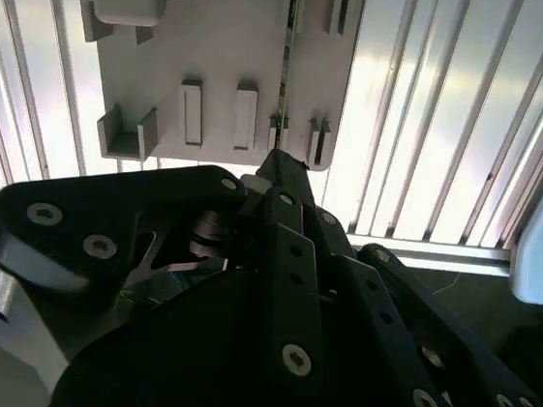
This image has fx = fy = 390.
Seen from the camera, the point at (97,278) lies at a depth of 6.7 cm.
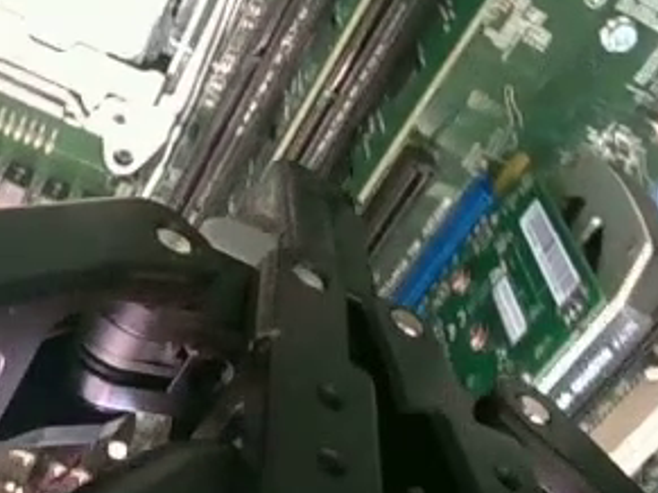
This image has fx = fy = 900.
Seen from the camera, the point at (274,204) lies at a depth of 15.7 cm.
